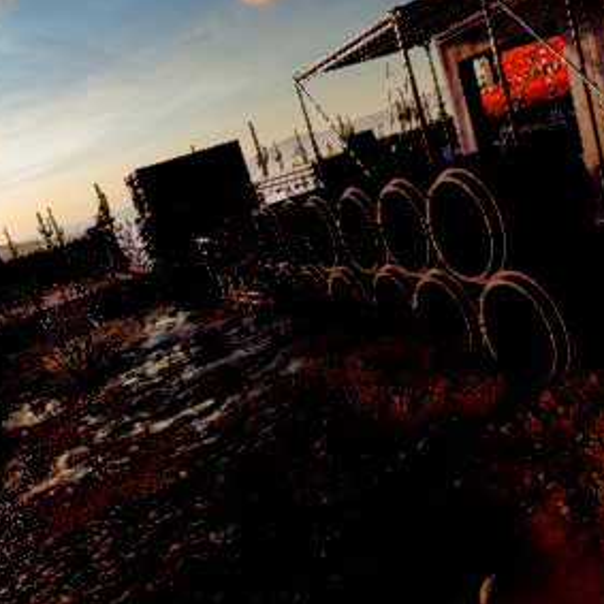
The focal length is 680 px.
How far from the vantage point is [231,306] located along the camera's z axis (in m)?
17.1

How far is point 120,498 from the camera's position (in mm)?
7465

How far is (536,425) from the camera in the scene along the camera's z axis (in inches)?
226

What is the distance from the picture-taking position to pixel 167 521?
21.9ft

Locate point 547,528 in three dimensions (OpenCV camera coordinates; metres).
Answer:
(1.68, 1.56, 4.53)

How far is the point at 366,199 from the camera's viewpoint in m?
9.01

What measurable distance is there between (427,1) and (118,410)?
781 centimetres

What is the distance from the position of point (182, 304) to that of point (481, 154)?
13.0 metres

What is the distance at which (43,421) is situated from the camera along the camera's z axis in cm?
1186

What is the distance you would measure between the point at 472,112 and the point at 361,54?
2.72 metres

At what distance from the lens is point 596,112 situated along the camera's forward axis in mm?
10978

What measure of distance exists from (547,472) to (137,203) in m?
39.3

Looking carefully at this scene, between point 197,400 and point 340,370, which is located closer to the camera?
point 340,370

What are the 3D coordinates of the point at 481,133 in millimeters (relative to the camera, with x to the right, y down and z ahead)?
(3710, -3425, 14130)

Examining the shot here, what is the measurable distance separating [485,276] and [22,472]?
7.01 m

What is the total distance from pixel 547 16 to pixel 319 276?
219 inches

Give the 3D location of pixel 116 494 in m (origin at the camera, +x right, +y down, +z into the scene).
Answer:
(-2.05, 2.15, 7.54)

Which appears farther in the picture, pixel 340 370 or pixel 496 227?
pixel 340 370

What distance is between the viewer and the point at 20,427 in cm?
1229

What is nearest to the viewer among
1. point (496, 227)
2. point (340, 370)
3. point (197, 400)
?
point (496, 227)

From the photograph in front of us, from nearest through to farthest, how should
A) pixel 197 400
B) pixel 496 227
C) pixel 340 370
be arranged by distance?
pixel 496 227 < pixel 340 370 < pixel 197 400

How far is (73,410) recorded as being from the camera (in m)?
11.9
